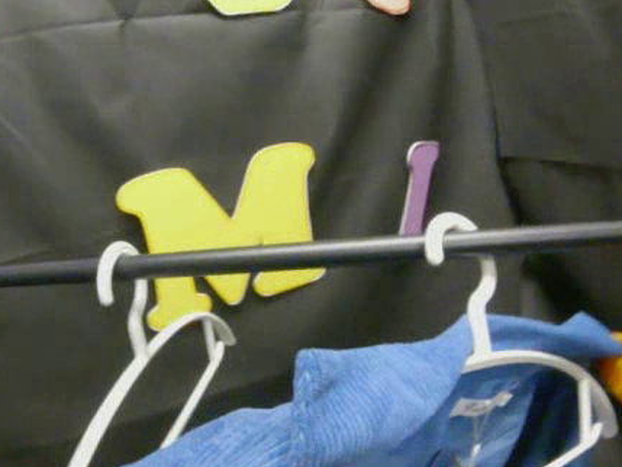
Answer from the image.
Query: Say how far pixel (295, 282) is from the black rail at (311, 253). [millimeters] A rough figure will do. Just the number.
Result: 547
Query: I'm trying to tell which is farther from the camera, pixel (177, 302) or the black rail at (311, 253).
Result: pixel (177, 302)
Query: Camera-to-pixel (282, 102) range? [millimeters] A rough figure will do. Just the number.
Result: 753
Query: Tell me how far it is between pixel (282, 102) and pixel (2, 215). [millimeters] A rough figure will do. Just the number.
Result: 485
Query: Tell me the distance from the viewpoint to pixel (209, 145). [millimeters] A rough figure will do. Just the number.
Result: 689
Query: Pixel (209, 145) is how far from pixel (145, 419)? [millimeters] A rough figure will do. Just the number.
Result: 524
